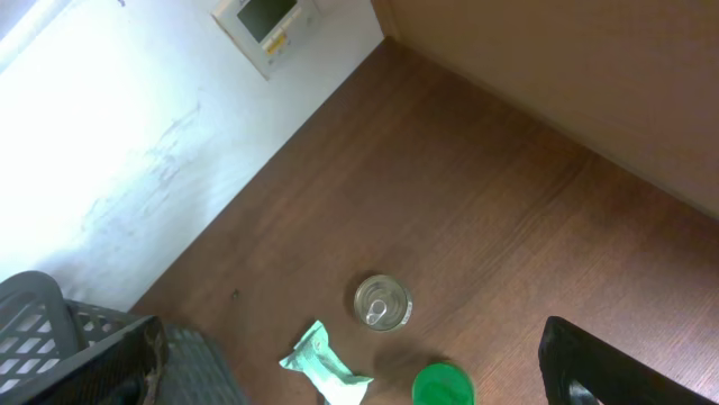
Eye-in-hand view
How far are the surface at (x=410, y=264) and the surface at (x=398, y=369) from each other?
14.2cm
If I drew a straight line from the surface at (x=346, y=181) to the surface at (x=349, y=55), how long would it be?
23.5cm
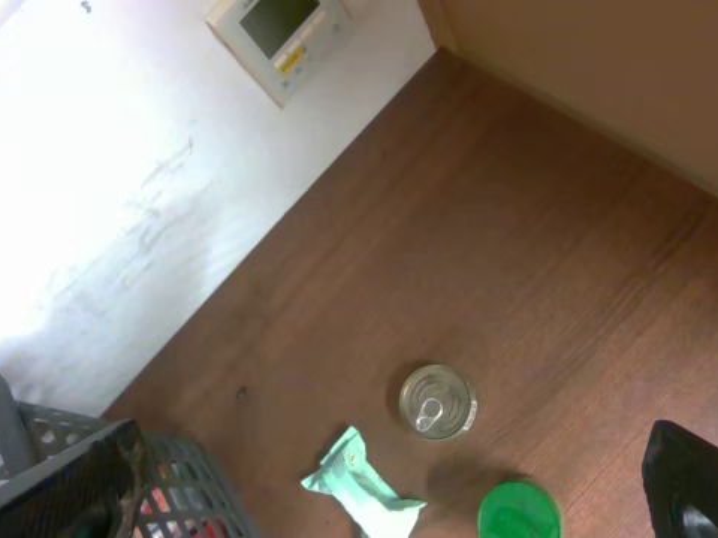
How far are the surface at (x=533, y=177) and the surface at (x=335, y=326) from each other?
29.8cm
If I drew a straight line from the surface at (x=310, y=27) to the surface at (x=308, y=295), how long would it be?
31.3cm
